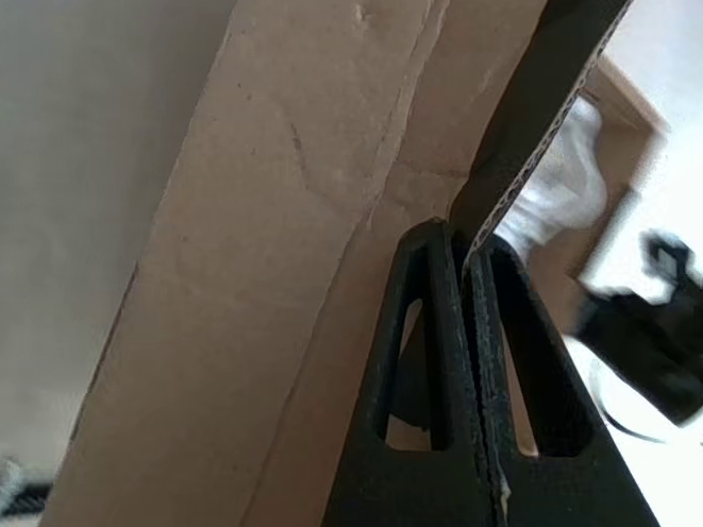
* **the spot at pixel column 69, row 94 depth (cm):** 41
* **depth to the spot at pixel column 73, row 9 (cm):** 40
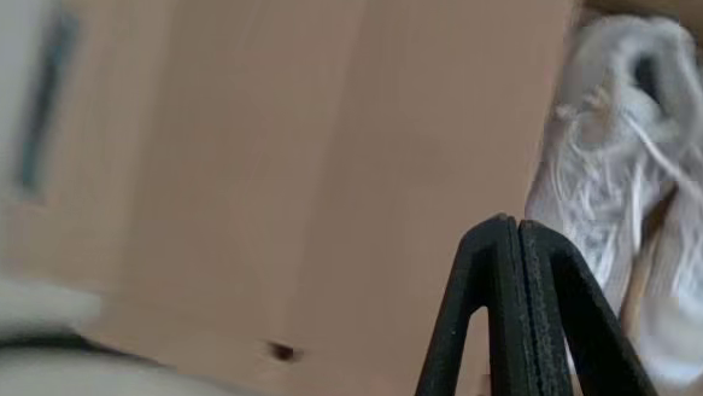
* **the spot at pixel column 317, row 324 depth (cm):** 62
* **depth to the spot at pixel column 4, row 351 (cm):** 68
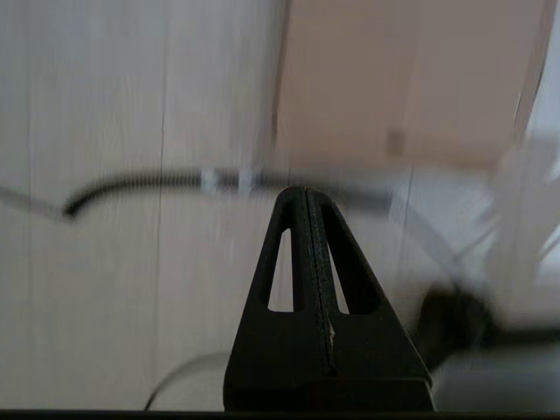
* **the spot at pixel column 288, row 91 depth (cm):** 54
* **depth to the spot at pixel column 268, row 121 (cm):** 63
